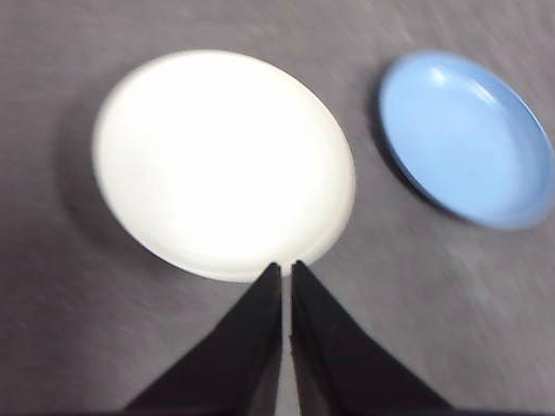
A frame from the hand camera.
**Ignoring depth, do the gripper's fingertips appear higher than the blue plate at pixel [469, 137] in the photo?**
no

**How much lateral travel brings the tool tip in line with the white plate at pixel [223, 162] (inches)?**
2.1 inches left

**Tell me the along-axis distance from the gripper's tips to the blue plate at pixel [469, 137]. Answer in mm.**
384 millimetres

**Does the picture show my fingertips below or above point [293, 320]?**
above

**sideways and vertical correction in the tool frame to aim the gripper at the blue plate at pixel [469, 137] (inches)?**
7.5 inches right / 3.4 inches down

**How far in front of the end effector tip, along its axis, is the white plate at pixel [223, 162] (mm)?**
270 millimetres

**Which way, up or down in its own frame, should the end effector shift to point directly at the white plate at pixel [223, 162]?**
down

